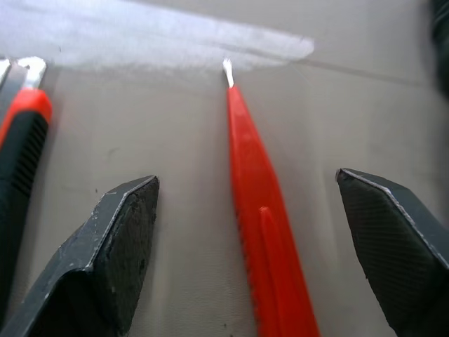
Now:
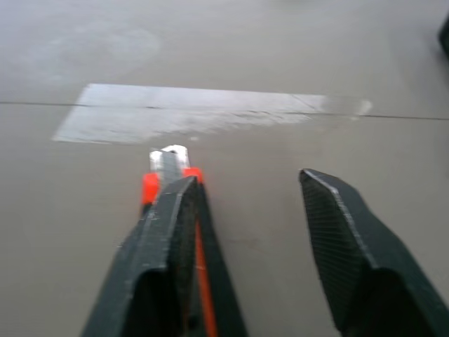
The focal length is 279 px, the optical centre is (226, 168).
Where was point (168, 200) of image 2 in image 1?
on the gripper
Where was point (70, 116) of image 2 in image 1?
out of view
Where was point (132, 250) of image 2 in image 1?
on the gripper
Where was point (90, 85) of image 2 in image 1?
out of view
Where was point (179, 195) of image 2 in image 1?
on the gripper
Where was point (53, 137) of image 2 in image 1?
out of view
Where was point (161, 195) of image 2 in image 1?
on the gripper
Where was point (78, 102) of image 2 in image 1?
out of view
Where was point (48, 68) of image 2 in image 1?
out of view
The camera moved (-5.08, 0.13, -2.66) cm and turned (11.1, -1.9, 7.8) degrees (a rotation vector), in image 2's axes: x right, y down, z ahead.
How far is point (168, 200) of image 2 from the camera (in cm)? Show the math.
Same point in image 1: it moves with the camera, so can't triangulate
Estimated depth ≈ 7.6 cm
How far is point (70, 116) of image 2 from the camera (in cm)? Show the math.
Same point in image 1: out of view, so can't triangulate
Estimated depth ≈ 17.0 cm
